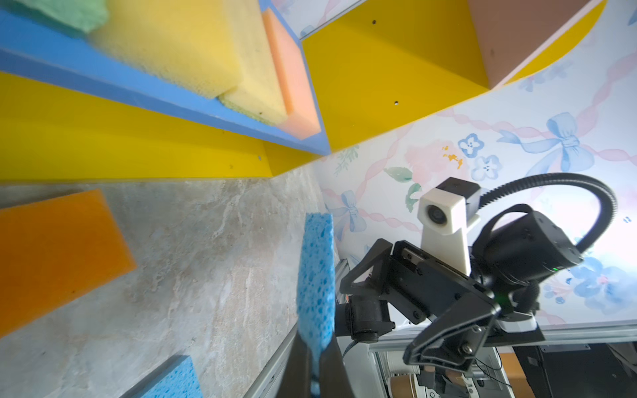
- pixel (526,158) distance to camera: 23.5 in
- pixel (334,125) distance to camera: 16.0 in
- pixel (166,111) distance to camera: 5.1 in
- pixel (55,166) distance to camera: 6.8 in
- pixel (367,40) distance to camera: 14.6 in
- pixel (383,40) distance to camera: 14.3 in
